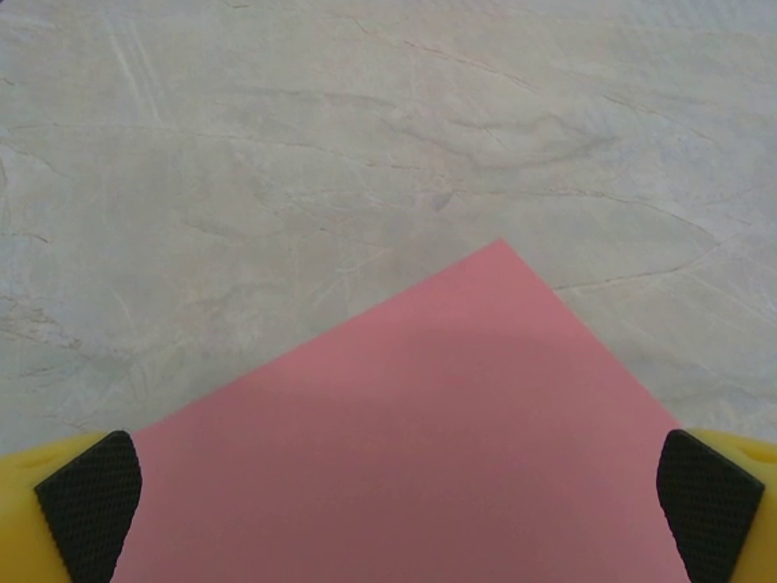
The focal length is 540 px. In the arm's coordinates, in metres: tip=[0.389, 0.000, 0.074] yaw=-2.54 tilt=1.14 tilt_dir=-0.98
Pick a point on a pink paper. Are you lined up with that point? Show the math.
Pink paper: at (455, 436)
Where the gripper would land if lowered vertically: (388, 535)
Offset right in the picture: about 0.020 m
Offset up in the picture: about 0.025 m
Picture right, in the arm's axes = (cos(yaw), sin(yaw)) = (cos(-2.54), sin(-2.54)) = (-0.824, -0.566)
Picture up, in the arm's axes = (-sin(yaw), cos(yaw)) = (0.566, -0.824)
Move = offset right * picture right + offset up * picture up = 0.020 * (-0.824, -0.566) + 0.025 * (0.566, -0.824) = (-0.002, -0.032) m
Goal = tip + move = (0.389, 0.000) + (-0.002, -0.032) = (0.387, -0.032) m
Distance to move = sqrt((-0.002)^2 + (-0.032)^2) = 0.032 m
Lined up (within 0.02 m)? 0.032 >= 0.02, so no
